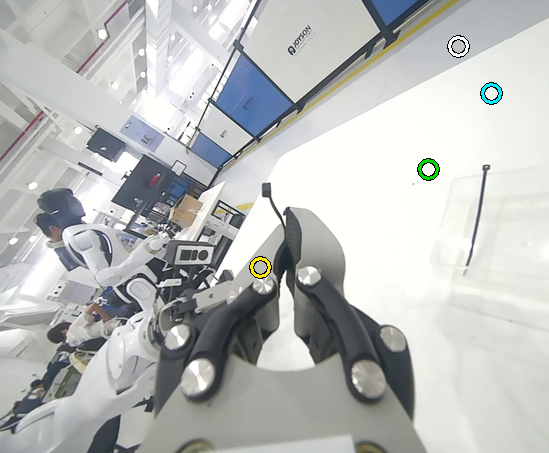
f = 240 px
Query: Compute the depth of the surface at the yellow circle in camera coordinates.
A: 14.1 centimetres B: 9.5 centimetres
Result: B
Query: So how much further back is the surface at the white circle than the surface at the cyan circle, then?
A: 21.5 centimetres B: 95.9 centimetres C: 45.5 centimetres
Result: B
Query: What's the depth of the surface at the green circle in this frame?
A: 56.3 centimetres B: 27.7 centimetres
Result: B
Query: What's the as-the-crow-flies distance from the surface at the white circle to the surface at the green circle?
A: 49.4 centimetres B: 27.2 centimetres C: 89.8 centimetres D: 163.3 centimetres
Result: D
